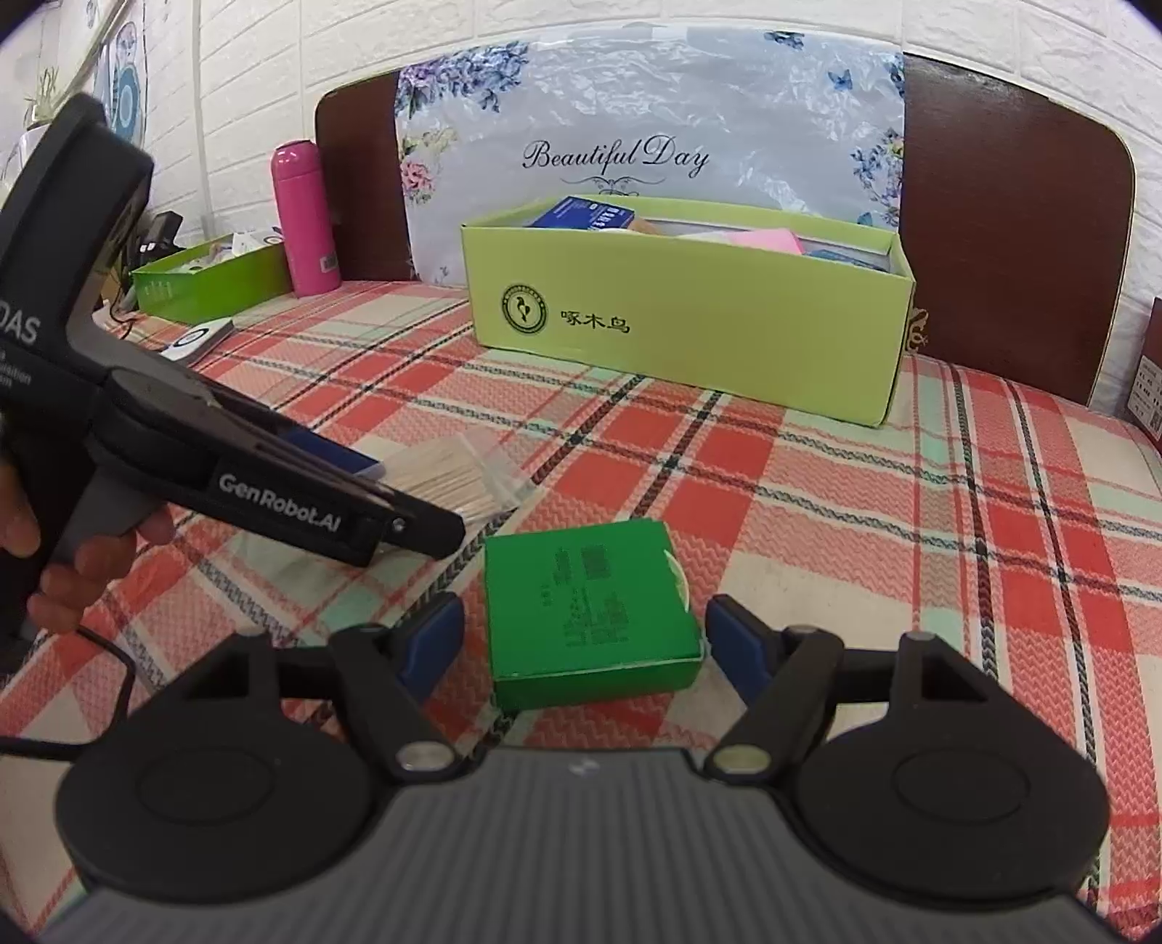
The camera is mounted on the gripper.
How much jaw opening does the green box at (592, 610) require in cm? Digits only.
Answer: 5.6
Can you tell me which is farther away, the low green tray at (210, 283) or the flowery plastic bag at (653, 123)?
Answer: low green tray
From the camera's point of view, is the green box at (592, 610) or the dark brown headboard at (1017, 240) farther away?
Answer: dark brown headboard
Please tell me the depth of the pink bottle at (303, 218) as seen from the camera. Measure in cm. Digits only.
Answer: 52.5
